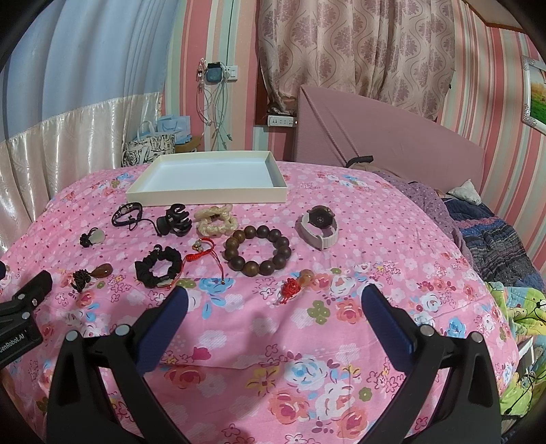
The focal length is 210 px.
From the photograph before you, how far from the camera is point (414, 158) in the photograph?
115.2 cm

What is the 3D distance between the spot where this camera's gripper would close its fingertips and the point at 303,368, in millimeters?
105

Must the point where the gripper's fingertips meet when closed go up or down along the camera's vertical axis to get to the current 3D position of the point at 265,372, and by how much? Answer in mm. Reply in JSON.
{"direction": "down", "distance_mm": 95}

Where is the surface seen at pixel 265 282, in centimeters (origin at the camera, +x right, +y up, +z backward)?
(-0.9, -7.0, -24.6)

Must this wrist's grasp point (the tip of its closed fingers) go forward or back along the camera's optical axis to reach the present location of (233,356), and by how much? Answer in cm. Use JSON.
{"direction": "forward", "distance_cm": 3.5}

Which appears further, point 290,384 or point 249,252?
point 249,252

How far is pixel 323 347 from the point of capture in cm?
17.8

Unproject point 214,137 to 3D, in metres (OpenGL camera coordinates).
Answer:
(-0.339, 0.500, -1.107)

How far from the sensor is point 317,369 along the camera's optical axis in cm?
15.9

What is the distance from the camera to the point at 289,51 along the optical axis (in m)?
0.83

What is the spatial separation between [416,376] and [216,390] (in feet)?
0.53

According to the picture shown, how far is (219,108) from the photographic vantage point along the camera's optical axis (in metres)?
1.02

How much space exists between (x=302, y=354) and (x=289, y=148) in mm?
1183

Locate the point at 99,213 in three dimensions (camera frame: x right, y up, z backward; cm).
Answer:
(-36.0, 2.2, -32.4)

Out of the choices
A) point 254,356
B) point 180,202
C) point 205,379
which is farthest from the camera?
point 180,202

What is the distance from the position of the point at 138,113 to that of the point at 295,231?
102.3 cm

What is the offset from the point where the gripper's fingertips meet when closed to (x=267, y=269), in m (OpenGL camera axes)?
(-0.008, -0.019, -0.123)

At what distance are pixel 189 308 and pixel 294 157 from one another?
3.382ft

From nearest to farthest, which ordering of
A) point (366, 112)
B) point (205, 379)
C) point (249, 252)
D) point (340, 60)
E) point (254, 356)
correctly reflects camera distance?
point (205, 379) < point (254, 356) < point (249, 252) < point (340, 60) < point (366, 112)

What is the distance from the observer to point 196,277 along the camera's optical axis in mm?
240

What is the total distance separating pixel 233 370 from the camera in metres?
0.15

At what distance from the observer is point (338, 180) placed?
499 millimetres

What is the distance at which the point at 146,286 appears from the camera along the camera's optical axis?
0.698 ft

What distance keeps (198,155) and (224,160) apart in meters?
0.08

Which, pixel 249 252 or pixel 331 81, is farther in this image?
pixel 331 81

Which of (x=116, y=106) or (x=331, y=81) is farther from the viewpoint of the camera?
(x=331, y=81)

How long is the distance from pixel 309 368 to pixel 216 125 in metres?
1.19
